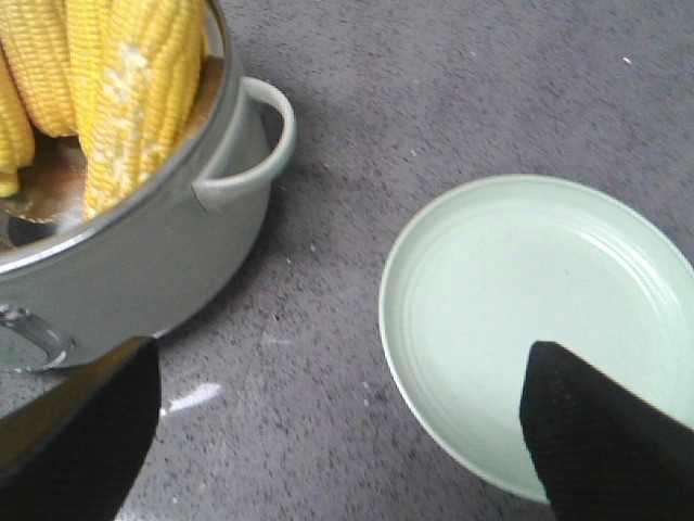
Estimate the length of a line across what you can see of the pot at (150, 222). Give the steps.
Physical size: about 19.3 cm
Opposite edges: (31, 367), (266, 83)
Apparent size = sqrt((266 - 31)^2 + (367 - 83)^2) = 369 px
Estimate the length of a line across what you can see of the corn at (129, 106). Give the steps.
Physical size: about 4.4 cm
Opposite edges: (96, 100), (187, 117)
Apparent size = sqrt((187 - 96)^2 + (117 - 100)^2) = 93 px
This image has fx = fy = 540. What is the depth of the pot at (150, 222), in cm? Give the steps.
Distance = focal length * physical size / apparent size = 540 * 19.3 / 369 = 28.2 cm
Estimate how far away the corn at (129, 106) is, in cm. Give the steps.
Distance = focal length * physical size / apparent size = 540 * 4.4 / 93 = 25.5 cm
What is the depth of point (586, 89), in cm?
44.5
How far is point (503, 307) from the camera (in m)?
0.347
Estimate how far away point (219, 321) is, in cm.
35.5
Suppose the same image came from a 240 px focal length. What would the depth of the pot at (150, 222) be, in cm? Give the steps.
Distance = focal length * physical size / apparent size = 240 * 19.3 / 369 = 12.6 cm
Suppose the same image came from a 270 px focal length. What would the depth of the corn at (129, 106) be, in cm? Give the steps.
Distance = focal length * physical size / apparent size = 270 * 4.4 / 93 = 12.8 cm
